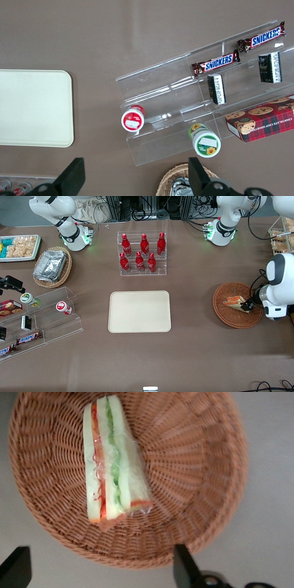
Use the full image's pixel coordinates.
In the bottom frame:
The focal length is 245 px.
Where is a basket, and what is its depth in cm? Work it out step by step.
Location: (209, 438)
Edge pixels: (21, 495), (233, 404)
Apparent span = √((233 - 21)² + (495 - 404)²) = 231 px
True span ≈ 29.1 cm
Distance = focal length × true span / apparent span = 245 × 29.1 / 231 = 30.9 cm
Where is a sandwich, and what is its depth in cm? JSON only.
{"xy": [111, 464], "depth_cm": 27.2}
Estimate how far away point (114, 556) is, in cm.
34.3
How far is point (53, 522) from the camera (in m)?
0.344
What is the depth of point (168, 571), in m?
0.392
